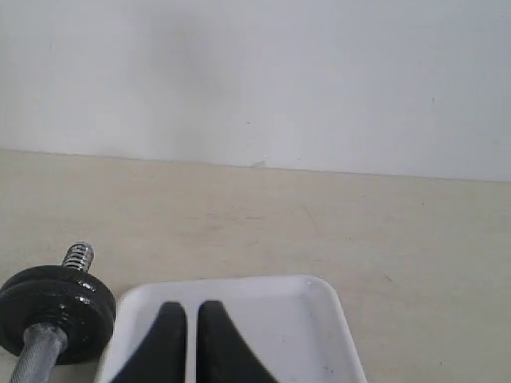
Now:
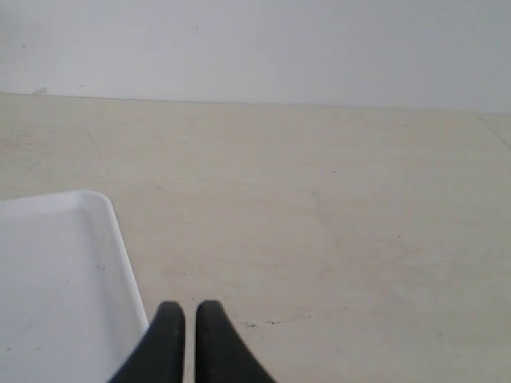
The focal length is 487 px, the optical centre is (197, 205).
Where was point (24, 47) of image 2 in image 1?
[249, 124]
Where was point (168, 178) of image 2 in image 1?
[399, 269]
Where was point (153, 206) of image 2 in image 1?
[383, 301]
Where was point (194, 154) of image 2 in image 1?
[428, 242]
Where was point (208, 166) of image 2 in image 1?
[447, 258]
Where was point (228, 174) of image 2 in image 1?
[474, 271]
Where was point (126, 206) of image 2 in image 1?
[352, 298]
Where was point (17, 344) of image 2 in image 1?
out of view
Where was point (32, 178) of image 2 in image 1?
[253, 256]
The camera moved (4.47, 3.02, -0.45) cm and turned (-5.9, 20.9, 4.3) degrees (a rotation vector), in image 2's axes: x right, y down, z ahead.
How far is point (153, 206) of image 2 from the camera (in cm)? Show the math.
Same point in image 1: (383, 301)
Lens distortion: small
Without the rotation = (383, 301) rotated by (5.9, -20.9, -4.3) degrees = (200, 238)
Parallax in x = 200 − 153 = 47 px
Pixels from centre = 200 − 197 = 3 px
Depth = (focal length × move right − pixels from centre × move ahead) ÷ parallax = (487 × 4.47 − 3 × (-0.45)) ÷ 47 = (2176.89 − (-1.35)) ÷ 47 = 2178.24 ÷ 47 = 46.3 cm
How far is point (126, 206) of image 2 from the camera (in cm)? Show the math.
Same point in image 1: (352, 298)
Lens distortion: small
Without the rotation = (352, 298) rotated by (5.9, -20.9, -4.3) degrees = (173, 239)
Parallax in x = 173 − 126 = 47 px
Pixels from centre = 173 − 197 = -24 px
Depth = (focal length × move right − pixels from centre × move ahead) ÷ parallax = (487 × 4.47 − (-24) × (-0.45)) ÷ 47 = (2176.89 − 10.8) ÷ 47 = 2166.09 ÷ 47 = 46.1 cm
